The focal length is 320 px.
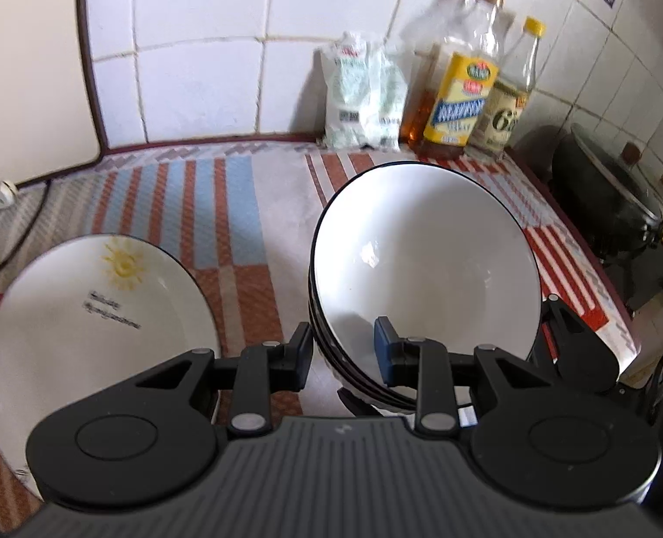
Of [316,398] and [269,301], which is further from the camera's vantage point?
[269,301]

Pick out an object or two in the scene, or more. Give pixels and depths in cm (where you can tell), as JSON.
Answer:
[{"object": "plates", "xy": [77, 332], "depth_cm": 18.6}, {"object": "bowls", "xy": [425, 263]}, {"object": "dark pot", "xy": [611, 193], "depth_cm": 35.1}, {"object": "striped counter", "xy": [234, 211], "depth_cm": 30.6}, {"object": "bag", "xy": [360, 98], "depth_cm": 34.9}]

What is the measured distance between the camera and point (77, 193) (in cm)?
28.2

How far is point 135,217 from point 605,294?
0.601 metres

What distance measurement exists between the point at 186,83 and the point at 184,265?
22.3 cm

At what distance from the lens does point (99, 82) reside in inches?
10.18

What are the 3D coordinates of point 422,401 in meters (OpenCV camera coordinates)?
(0.020, 0.030, 0.067)

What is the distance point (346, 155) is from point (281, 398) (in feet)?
0.971

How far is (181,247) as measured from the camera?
27.0cm

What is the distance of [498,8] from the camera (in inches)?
10.03

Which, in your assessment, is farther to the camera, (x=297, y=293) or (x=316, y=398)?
(x=297, y=293)

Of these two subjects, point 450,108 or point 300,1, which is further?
point 450,108

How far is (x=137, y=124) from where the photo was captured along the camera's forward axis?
326 mm

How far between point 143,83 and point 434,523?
0.427m

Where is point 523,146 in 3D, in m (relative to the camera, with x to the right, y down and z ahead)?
(0.389, -0.244, 0.541)

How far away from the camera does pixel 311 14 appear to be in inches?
11.01

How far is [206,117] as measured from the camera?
1.166 ft

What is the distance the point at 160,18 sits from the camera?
0.754 feet
